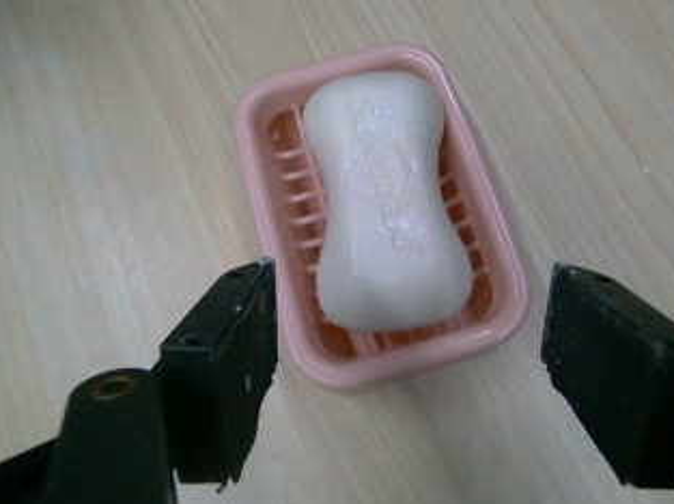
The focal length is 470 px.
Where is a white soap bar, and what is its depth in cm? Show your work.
Pixel: (384, 205)
Edge pixels: (375, 71), (399, 331)
Apparent size = sqrt((399 - 375)**2 + (331 - 71)**2) = 261 px
True size ~ 8.9 cm
Distance = focal length * true size / apparent size = 470 * 8.9 / 261 = 16.0 cm
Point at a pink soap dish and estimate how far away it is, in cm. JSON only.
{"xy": [498, 259], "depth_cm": 16.2}
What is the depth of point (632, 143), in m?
0.20
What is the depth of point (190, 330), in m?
0.07
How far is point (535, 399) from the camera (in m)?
0.18
